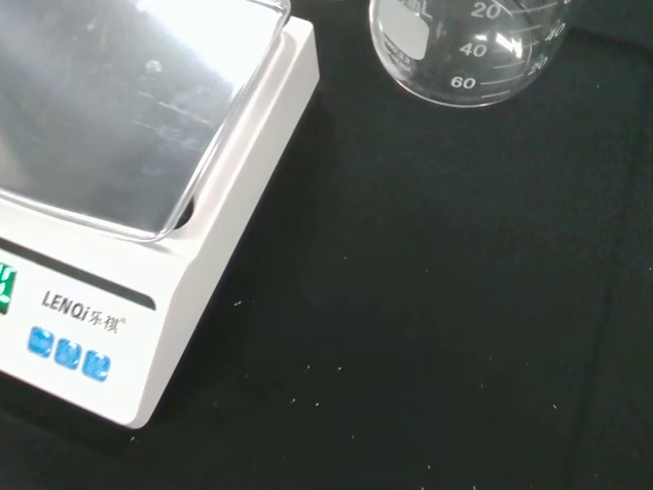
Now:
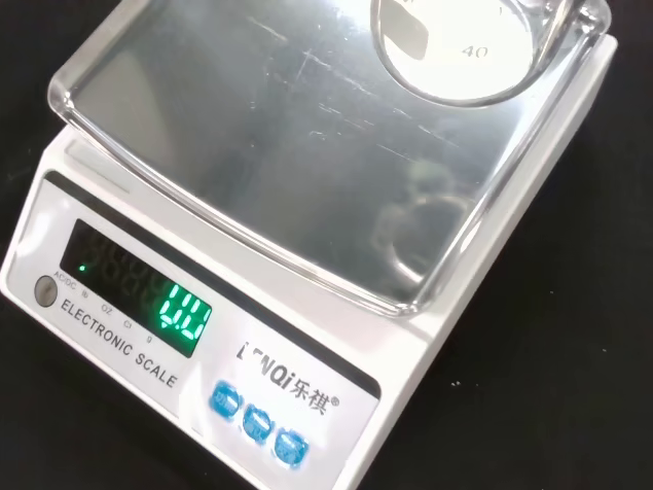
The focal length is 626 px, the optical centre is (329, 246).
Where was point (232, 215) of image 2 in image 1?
[16, 190]
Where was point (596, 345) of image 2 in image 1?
[338, 253]
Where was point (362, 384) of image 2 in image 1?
[140, 302]
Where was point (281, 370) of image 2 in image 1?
[78, 306]
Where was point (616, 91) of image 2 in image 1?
[338, 65]
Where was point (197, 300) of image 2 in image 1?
[7, 267]
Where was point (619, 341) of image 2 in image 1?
[354, 247]
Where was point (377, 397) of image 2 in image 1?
[154, 309]
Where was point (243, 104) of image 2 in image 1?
[18, 105]
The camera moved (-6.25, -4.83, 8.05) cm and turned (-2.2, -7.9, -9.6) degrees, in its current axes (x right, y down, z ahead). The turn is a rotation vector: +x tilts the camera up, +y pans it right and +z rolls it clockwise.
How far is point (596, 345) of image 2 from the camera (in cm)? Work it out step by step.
Match in image 1: (338, 253)
Lens distortion: small
With the camera's turn undone = (338, 253) rotated by (2.2, 7.9, 9.6) degrees = (425, 238)
Disparity in x = 425 − 596 = -171 px
Pixels from centre = 425 − 329 = 96 px
Depth = (focal length × move right − pixels from centre × move ahead) ÷ disparity = (626 × (-6.25) − 96 × 8.05) ÷ (-171) = (-3912.5 − 772.8) ÷ (-171) = -4685.3 ÷ (-171) = 27.4 cm
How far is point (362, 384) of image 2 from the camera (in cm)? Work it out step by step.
Match in image 1: (140, 302)
Lens distortion: small
With the camera's turn undone = (140, 302) rotated by (2.2, 7.9, 9.6) degrees = (226, 252)
Disparity in x = 226 − 362 = -136 px
Pixels from centre = 226 − 329 = -103 px
Depth = (focal length × move right − pixels from centre × move ahead) ÷ disparity = (626 × (-6.25) − (-103) × 8.05) ÷ (-136) = (-3912.5 − (-829.15)) ÷ (-136) = -3083.35 ÷ (-136) = 22.7 cm
